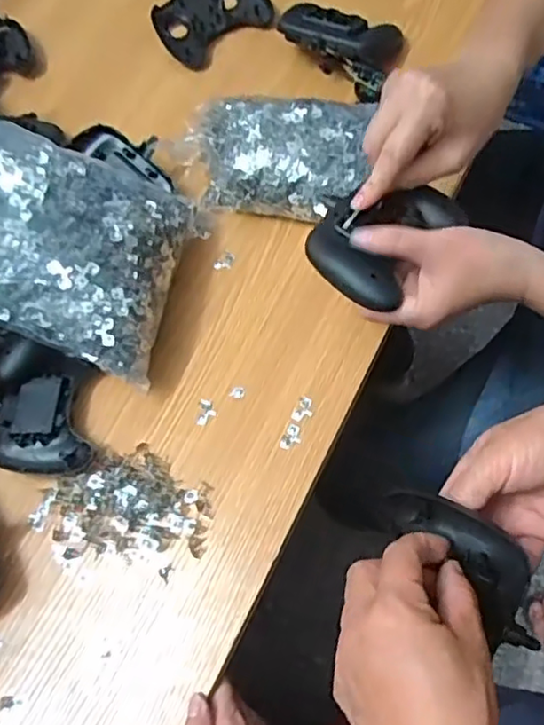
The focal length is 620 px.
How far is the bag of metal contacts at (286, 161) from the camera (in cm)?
56.4
